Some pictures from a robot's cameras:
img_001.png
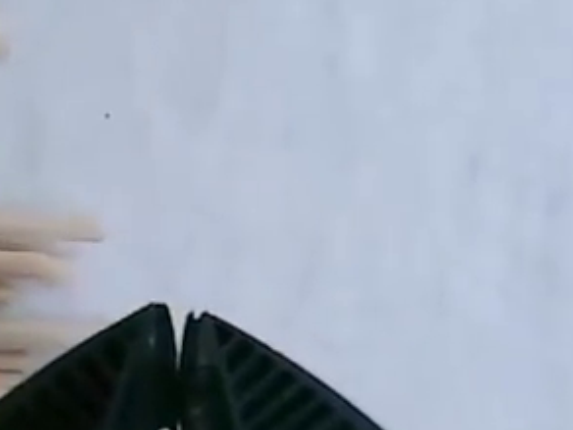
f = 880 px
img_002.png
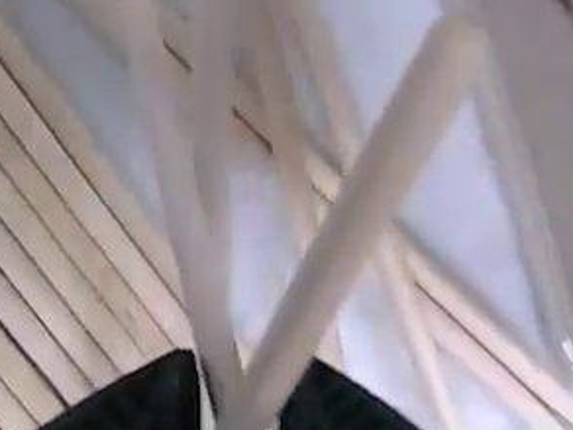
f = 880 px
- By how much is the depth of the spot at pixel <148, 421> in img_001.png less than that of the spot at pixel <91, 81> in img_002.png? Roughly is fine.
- 4 cm
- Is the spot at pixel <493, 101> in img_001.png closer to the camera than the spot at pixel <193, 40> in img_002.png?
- no
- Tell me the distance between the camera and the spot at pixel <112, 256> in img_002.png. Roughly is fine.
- 16 cm
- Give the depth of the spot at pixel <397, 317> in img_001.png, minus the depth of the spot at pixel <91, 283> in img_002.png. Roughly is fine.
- 3 cm
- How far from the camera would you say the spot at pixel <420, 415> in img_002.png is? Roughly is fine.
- 18 cm
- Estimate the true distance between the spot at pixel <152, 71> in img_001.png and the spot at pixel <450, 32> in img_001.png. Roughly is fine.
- 8 cm
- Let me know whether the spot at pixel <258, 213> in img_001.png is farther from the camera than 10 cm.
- yes
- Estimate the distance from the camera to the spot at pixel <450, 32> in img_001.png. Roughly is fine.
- 22 cm
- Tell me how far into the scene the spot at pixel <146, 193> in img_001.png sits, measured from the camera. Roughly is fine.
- 19 cm
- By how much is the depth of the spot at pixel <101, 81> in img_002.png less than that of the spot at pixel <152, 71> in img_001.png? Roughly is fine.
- 4 cm
